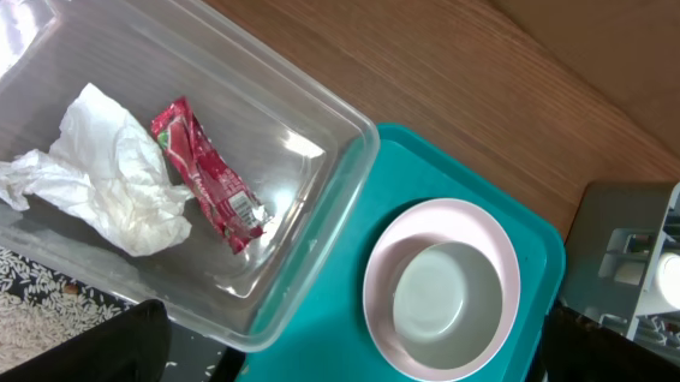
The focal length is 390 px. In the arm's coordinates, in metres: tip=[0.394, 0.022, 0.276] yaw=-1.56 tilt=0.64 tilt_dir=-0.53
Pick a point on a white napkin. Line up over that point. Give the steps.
White napkin: pixel (109, 172)
Where the gripper would land: (247, 244)
Gap right in the image ≈ -0.104 m
Gap up in the image ≈ 0.057 m
Image right, in the arm's axes = (cos(yaw), sin(yaw)) = (cos(-1.56), sin(-1.56)) = (0.011, -1.000)
Image up, in the arm's axes = (-sin(yaw), cos(yaw)) = (1.000, 0.011)
Move = gap right × image right + gap up × image up = -0.104 × (0.011, -1.000) + 0.057 × (1.000, 0.011) = (0.056, 0.105) m
Target = tip + move = (0.394, 0.022) + (0.056, 0.105) = (0.450, 0.127) m
Length of the move = √(0.056² + 0.105²) = 0.119 m
Lined up already (within 0.02 m)? 0.119 ≥ 0.02, so no
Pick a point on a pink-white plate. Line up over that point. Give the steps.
Pink-white plate: pixel (386, 255)
Where the gripper would land: (247, 244)
Gap right in the image ≈ 0.136 m
Gap up in the image ≈ -0.012 m
Image right, in the arm's axes = (cos(yaw), sin(yaw)) = (cos(-1.56), sin(-1.56)) = (0.011, -1.000)
Image up, in the arm's axes = (-sin(yaw), cos(yaw)) = (1.000, 0.011)
Move = gap right × image right + gap up × image up = 0.136 × (0.011, -1.000) + (-0.012) × (1.000, 0.011) = (-0.011, -0.136) m
Target = tip + move = (0.394, 0.022) + (-0.011, -0.136) = (0.383, -0.114) m
Length of the move = √((-0.011)² + (-0.136)²) = 0.136 m
Lined up already (within 0.02 m)? 0.136 ≥ 0.02, so no
